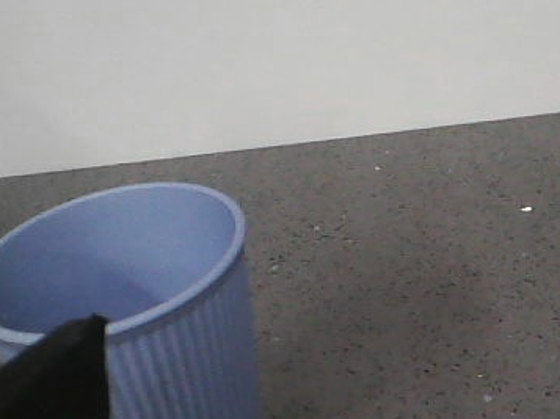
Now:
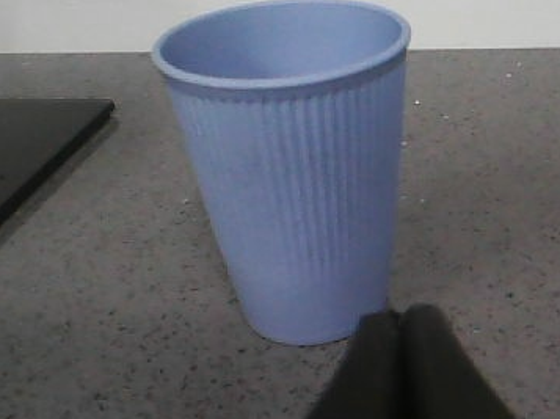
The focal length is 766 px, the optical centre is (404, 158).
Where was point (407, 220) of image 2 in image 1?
[280, 368]
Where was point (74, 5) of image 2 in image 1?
out of view
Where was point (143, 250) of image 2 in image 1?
out of view
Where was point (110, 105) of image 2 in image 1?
out of view
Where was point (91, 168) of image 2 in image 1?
out of view
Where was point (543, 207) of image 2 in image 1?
[416, 333]
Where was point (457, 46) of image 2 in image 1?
[325, 137]
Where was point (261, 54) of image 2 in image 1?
[97, 244]
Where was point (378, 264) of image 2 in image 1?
out of view
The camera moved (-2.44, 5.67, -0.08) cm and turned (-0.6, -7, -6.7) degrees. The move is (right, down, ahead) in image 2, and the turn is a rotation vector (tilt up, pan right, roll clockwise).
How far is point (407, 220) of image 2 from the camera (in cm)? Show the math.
Same point in image 1: (280, 368)
Lens distortion: small
With the camera's turn undone = (280, 368) rotated by (0.6, 7, 6.7) degrees = (352, 346)
Shift in y = 346 - 220 = 126 px
Pixels from centre = 346 - 158 = 188 px
Depth = (focal length * move down - pixels from centre * move ahead) / shift = (766 * 5.67 - 188 * (-0.08)) / 126 = (4343.22 - (-15.04)) / 126 = 4358.26 / 126 = 34.6 cm
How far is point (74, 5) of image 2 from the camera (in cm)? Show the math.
Same point in image 1: out of view, so can't triangulate
Depth by eye ~ 54.9 cm
